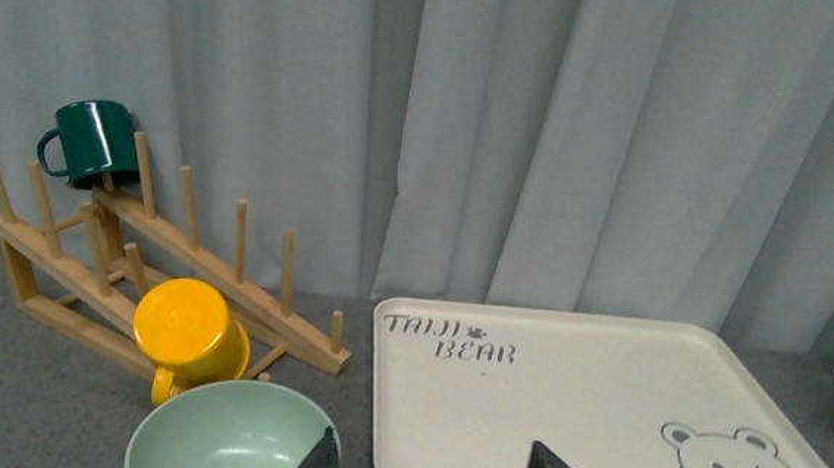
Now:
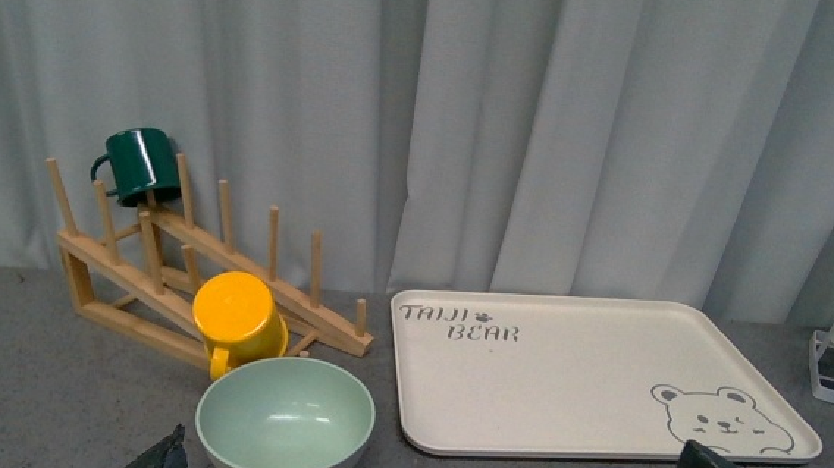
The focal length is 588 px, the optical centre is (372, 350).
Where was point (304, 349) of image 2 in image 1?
[268, 367]
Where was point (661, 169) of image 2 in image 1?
[687, 177]
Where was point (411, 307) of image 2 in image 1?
[397, 317]
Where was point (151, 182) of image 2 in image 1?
[107, 164]
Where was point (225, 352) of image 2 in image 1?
[169, 374]
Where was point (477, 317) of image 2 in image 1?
[470, 333]
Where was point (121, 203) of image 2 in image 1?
[71, 185]
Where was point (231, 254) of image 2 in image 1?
[194, 250]
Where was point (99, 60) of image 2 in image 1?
[47, 18]
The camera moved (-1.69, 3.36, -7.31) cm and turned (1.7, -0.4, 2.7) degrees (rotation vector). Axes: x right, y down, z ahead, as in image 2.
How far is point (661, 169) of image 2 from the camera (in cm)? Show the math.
Same point in image 1: (687, 177)
Lens distortion: small
Without the rotation = (687, 177) rotated by (-1.7, 0.4, -2.7) degrees = (681, 181)
Parallax in x = 681 - 661 = 20 px
Pixels from centre = 681 - 372 = 309 px
Depth = (focal length · move right - pixels from centre · move ahead) / parallax = (588 · (-1.69) - 309 · (-7.31)) / 20 = (-993.72 - (-2258.79)) / 20 = 1265.07 / 20 = 63.3 cm
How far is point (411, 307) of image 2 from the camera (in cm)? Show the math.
Same point in image 1: (397, 317)
Lens distortion: small
Without the rotation = (397, 317) rotated by (-1.7, 0.4, -2.7) degrees = (400, 333)
Parallax in y = 333 - 307 = 26 px
Pixels from centre = 333 - 350 = -17 px
Depth = (focal length · move down - pixels from centre · move ahead) / parallax = (588 · 3.36 - (-17) · (-7.31)) / 26 = (1975.68 - 124.27) / 26 = 1851.41 / 26 = 71.2 cm
